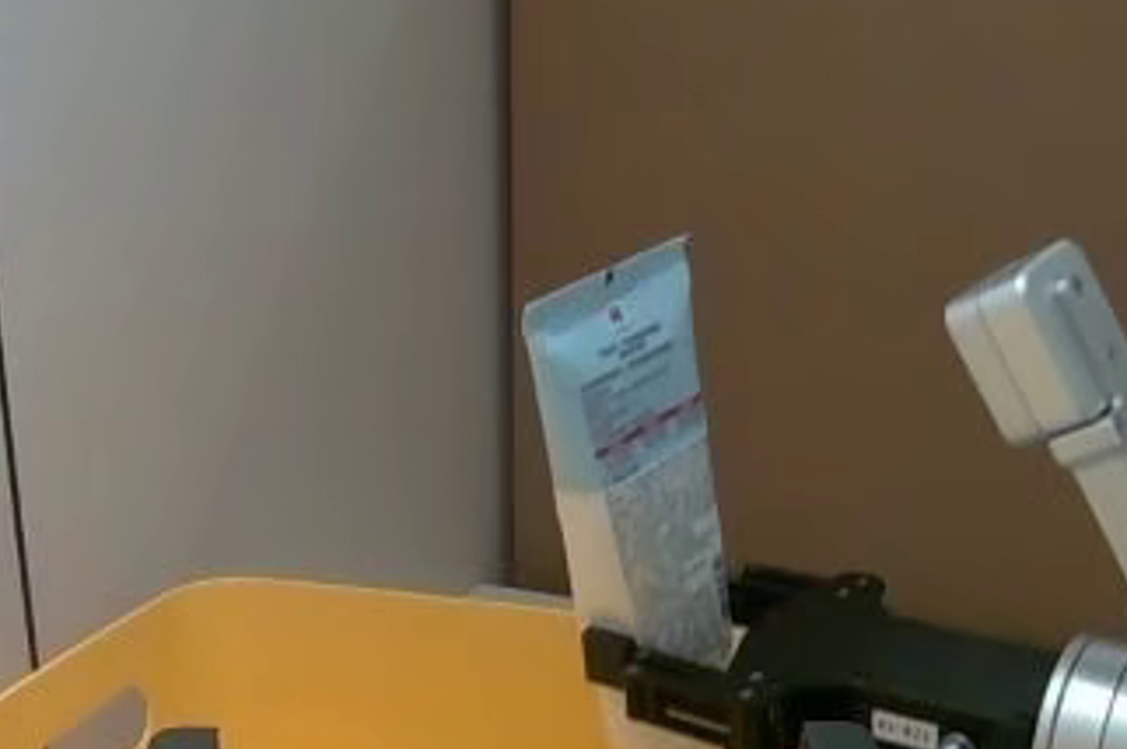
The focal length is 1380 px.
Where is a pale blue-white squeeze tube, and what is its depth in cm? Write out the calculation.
Pixel: (614, 337)
Edges: (603, 269), (647, 645)
Size in the image = √((647 − 603)² + (645 − 269)²) = 379 px
True size ≈ 12.3 cm
Depth = focal length × true size ÷ size in the image = 1380 × 12.3 ÷ 379 = 44.8 cm
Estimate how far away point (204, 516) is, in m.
0.682
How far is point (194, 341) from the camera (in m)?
0.660
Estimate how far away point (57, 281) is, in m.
0.574
